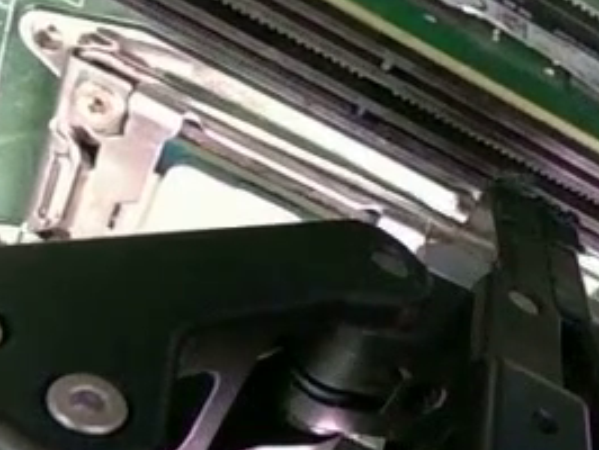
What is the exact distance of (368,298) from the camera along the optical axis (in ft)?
0.339

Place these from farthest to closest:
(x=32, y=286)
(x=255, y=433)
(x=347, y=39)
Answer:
(x=347, y=39), (x=255, y=433), (x=32, y=286)

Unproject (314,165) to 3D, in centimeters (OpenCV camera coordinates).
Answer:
(0.3, -1.1, 16.9)

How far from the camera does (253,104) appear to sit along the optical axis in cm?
16.5

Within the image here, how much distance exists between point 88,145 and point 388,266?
8.7 centimetres

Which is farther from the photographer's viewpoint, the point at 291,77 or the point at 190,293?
the point at 291,77

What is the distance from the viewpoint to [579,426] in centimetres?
8.8

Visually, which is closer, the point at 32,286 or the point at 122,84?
the point at 32,286

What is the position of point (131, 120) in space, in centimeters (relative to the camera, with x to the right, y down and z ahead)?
(-2.9, -1.8, 16.7)

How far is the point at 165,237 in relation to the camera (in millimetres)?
99

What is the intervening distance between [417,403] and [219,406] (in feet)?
0.078

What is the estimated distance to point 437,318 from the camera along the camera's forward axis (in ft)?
0.370

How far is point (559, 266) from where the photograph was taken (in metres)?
0.129

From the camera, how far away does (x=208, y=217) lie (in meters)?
0.176

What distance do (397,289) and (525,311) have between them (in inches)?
0.69

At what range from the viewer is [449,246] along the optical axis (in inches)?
5.28

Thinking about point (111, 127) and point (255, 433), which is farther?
point (111, 127)

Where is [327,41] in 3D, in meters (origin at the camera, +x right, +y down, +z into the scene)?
(0.005, -0.030, 0.150)

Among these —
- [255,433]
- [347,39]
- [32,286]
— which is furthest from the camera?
[347,39]

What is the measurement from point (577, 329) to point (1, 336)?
0.074m

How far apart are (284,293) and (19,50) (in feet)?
0.314

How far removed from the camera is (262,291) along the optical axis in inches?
3.80
